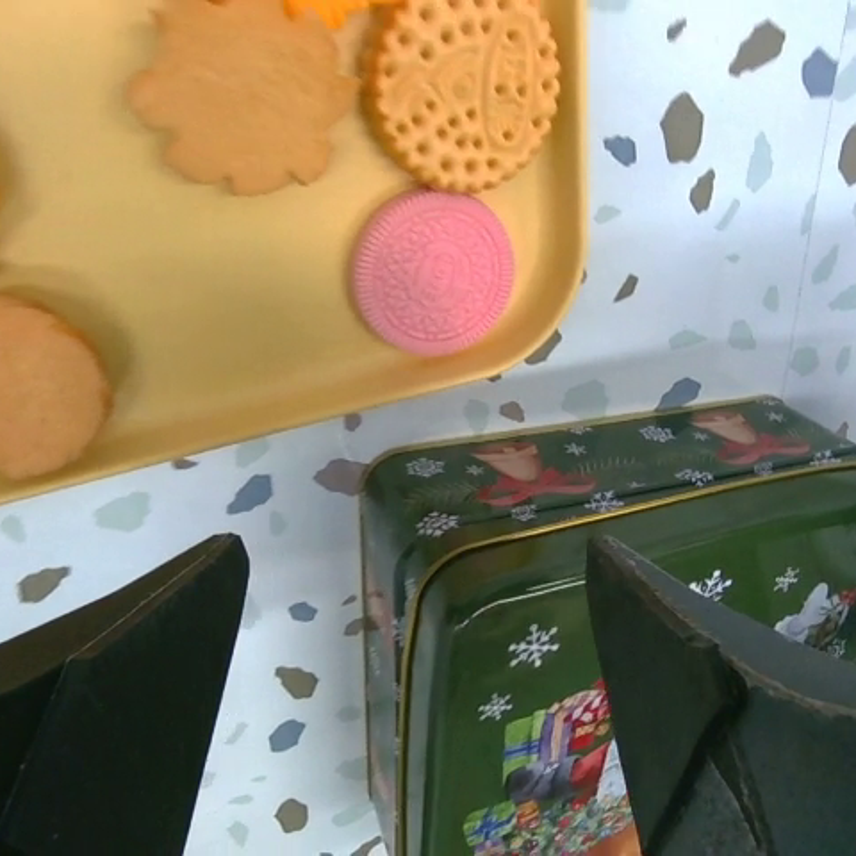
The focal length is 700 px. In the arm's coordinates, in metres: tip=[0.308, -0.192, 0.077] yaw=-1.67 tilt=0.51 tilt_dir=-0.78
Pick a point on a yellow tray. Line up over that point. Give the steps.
Yellow tray: pixel (227, 348)
Spot straight below the gripper: (346, 422)
Error right in the image ≈ -0.031 m
Error up in the image ≈ 0.028 m
Image right, in the arm's axes = (cos(yaw), sin(yaw)) = (cos(-1.67), sin(-1.67)) = (-0.099, -0.995)
Image up, in the arm's axes = (-sin(yaw), cos(yaw)) = (0.995, -0.099)
Move = error right · image right + error up · image up = -0.031 · (-0.099, -0.995) + 0.028 · (0.995, -0.099) = (0.031, 0.028) m
Goal = tip + move = (0.308, -0.192) + (0.031, 0.028) = (0.339, -0.164) m
Length of the move = √(0.031² + 0.028²) = 0.042 m
Already lined up (within 0.02 m)? 0.042 ≥ 0.02, so no
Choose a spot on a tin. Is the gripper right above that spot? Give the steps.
Tin: pixel (584, 469)
Spot straight below the gripper: (346, 422)
Error right in the image ≈ 0.063 m
Error up in the image ≈ -0.012 m
Image right, in the arm's axes = (cos(yaw), sin(yaw)) = (cos(-1.67), sin(-1.67)) = (-0.099, -0.995)
Image up, in the arm's axes = (-sin(yaw), cos(yaw)) = (0.995, -0.099)
Move = error right · image right + error up · image up = 0.063 · (-0.099, -0.995) + (-0.012) · (0.995, -0.099) = (-0.018, -0.061) m
Goal = tip + move = (0.308, -0.192) + (-0.018, -0.061) = (0.290, -0.253) m
Length of the move = √((-0.018)² + (-0.061)²) = 0.064 m
Lined up (within 0.02 m)? 0.064 ≥ 0.02, so no
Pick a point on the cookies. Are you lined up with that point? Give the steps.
Cookies: pixel (459, 81)
Spot straight below the gripper: (346, 422)
Error right in the image ≈ 0.028 m
Error up in the image ≈ 0.090 m
Image right, in the arm's axes = (cos(yaw), sin(yaw)) = (cos(-1.67), sin(-1.67)) = (-0.099, -0.995)
Image up, in the arm's axes = (-sin(yaw), cos(yaw)) = (0.995, -0.099)
Move = error right · image right + error up · image up = 0.028 · (-0.099, -0.995) + 0.090 · (0.995, -0.099) = (0.087, -0.037) m
Goal = tip + move = (0.308, -0.192) + (0.087, -0.037) = (0.395, -0.229) m
Length of the move = √(0.087² + (-0.037)²) = 0.095 m
Lined up (within 0.02 m)? 0.095 ≥ 0.02, so no
